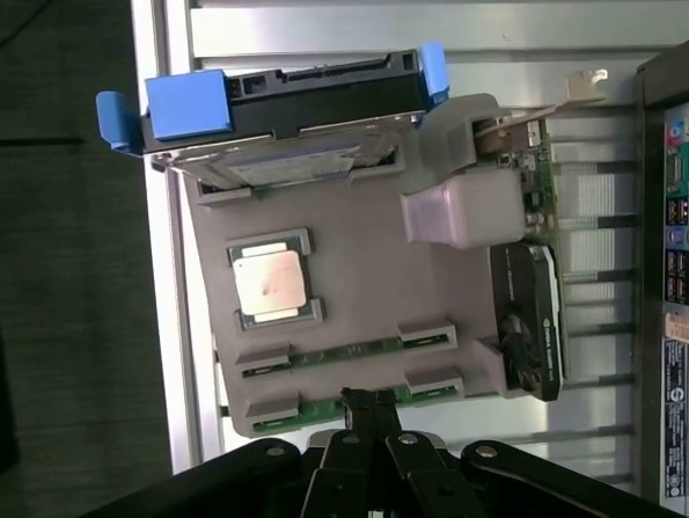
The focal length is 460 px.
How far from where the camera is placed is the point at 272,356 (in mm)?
294

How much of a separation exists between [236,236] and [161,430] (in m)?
1.055

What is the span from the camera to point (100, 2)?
111.3cm

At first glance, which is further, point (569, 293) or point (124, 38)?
point (124, 38)

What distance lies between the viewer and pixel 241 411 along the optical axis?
1.035 feet

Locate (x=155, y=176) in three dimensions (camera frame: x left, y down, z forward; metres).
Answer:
(0.127, -0.055, 0.308)

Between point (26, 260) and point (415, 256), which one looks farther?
point (26, 260)

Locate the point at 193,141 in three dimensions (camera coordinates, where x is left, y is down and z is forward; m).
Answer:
(0.052, -0.040, 0.158)

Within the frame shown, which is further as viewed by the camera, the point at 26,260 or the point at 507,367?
the point at 26,260

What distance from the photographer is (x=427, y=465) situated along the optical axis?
0.096 metres

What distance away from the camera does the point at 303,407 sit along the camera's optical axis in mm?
309

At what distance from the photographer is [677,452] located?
0.326 m

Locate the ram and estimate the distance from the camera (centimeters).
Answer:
[310,415], 30.0 centimeters

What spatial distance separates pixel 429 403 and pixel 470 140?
6.73 inches

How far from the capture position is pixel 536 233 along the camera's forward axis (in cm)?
25.1

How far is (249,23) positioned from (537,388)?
0.967 ft

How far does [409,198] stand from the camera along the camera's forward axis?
29.5 cm

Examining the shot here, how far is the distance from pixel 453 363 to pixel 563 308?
9.4cm
